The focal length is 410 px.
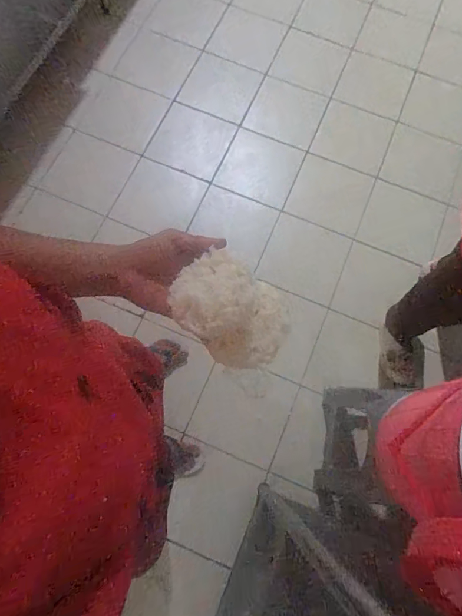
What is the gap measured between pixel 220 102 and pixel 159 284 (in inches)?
52.11

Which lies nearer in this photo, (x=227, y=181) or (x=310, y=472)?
(x=310, y=472)

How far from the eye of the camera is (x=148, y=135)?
161.4 centimetres

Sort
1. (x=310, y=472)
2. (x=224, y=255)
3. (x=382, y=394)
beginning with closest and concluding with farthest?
(x=224, y=255)
(x=382, y=394)
(x=310, y=472)

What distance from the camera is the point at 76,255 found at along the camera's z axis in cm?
45.9

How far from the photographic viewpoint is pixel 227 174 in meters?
1.618

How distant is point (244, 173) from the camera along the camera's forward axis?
63.31 inches

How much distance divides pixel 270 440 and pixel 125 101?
1.344m

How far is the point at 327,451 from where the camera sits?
1337mm

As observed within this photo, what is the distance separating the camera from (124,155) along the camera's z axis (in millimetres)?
1584

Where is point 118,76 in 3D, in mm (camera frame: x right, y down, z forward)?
(-414, -848, 1517)

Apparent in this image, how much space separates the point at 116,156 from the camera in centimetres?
159.8

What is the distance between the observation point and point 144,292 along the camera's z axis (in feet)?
1.569

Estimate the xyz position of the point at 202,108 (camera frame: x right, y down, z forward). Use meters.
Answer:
(-0.109, -0.760, 1.571)

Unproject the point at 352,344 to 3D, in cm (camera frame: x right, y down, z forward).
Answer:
(43.6, 13.1, 149.0)

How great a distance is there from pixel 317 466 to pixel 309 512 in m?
0.153

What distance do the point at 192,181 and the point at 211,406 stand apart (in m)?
0.883

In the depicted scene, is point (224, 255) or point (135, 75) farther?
point (135, 75)

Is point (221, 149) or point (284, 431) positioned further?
point (221, 149)

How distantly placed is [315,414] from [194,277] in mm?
1092

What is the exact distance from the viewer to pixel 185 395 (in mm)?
1456

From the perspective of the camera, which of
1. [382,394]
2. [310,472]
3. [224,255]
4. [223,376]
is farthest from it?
[223,376]

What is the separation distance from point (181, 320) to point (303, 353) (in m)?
1.111
